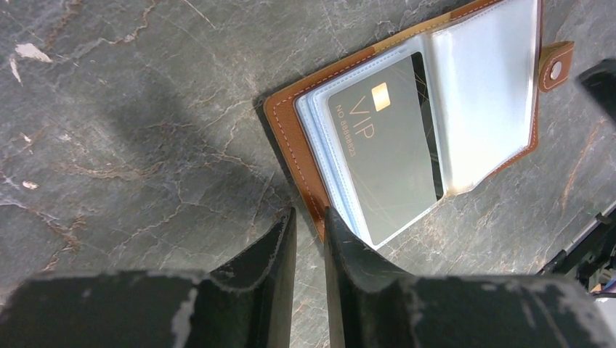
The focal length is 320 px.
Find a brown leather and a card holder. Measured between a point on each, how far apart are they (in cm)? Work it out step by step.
Brown leather: at (557, 52), depth ≈ 16.6 cm
Card holder: at (465, 132), depth ≈ 16.7 cm
Offset in the image plane ≈ 6.5 cm
Depth offset = 16.7 - 16.6 = 0.1 cm
Distance = √(offset in the image plane² + depth offset²) = √(6.5² + 0.1²) = 6.5 cm
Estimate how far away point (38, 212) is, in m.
0.11
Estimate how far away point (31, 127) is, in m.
0.10
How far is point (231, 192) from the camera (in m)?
0.14
